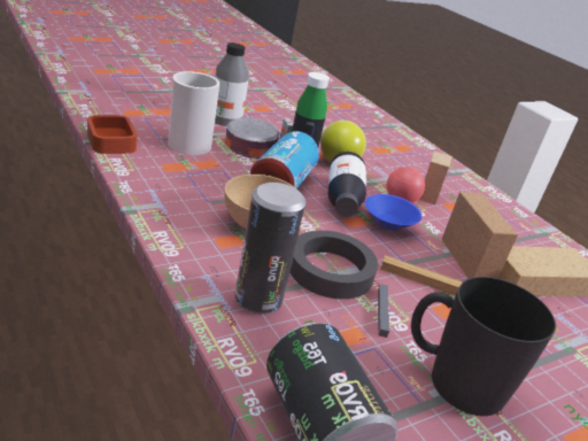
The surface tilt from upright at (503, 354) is 2°.
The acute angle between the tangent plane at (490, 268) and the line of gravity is 0°.
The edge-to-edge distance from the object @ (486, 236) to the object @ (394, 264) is 0.023 metres.
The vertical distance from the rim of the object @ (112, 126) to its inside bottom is 0.020 metres.
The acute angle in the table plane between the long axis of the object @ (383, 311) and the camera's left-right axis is 83°.
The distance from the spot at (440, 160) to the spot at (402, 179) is 0.078 metres.
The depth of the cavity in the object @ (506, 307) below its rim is 0.099 metres.
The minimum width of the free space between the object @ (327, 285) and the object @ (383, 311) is 0.008 metres.
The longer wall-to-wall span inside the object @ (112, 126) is 0.070 metres.
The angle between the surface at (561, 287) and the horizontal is 90°.
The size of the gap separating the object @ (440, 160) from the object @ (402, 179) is 0.007 metres.
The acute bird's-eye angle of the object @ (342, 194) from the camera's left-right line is 85°.
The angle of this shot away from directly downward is 59°.
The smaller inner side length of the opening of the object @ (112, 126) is 0.052 metres.
